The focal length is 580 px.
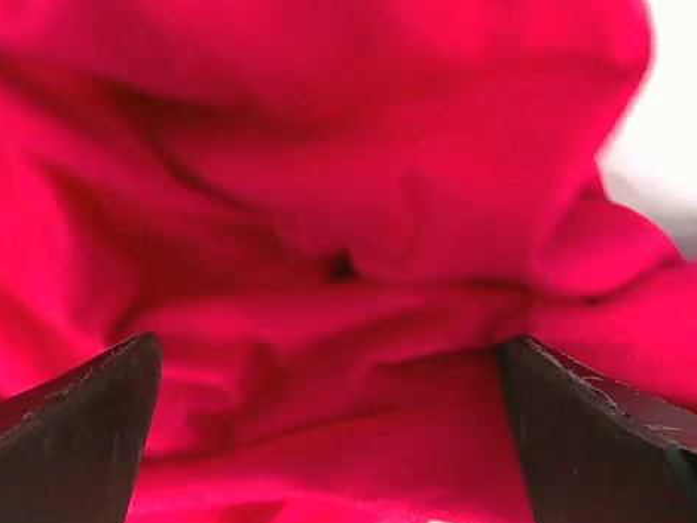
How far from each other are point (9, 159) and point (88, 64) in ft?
0.16

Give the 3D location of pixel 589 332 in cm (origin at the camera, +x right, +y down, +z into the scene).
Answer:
(5.5, 1.6, 13.4)

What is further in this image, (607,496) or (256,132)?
(256,132)

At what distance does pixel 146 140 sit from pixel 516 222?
0.293 ft

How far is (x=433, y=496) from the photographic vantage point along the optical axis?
154 millimetres

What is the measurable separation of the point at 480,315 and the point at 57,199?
0.382 ft

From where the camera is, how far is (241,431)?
0.17 metres

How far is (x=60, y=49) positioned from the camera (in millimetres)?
119

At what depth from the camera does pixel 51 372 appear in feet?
0.57

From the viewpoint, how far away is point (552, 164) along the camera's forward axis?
0.395 ft

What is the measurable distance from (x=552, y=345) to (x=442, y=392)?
3.3 cm

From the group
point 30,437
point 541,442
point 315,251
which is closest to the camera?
point 30,437

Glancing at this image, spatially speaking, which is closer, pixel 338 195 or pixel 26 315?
pixel 338 195

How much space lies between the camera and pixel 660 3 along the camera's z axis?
13.2 centimetres

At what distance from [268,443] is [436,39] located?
11.5 cm

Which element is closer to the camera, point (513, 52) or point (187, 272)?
point (513, 52)

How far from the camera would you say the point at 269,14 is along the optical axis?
12.0cm

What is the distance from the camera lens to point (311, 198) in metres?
0.13

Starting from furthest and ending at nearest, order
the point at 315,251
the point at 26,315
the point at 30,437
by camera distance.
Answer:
1. the point at 26,315
2. the point at 315,251
3. the point at 30,437

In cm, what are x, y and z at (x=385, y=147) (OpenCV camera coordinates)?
(0.8, -2.5, 13.0)

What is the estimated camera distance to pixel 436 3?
120 mm

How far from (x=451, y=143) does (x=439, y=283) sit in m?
0.04

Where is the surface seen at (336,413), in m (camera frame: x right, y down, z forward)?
(-0.003, 0.043, 0.161)
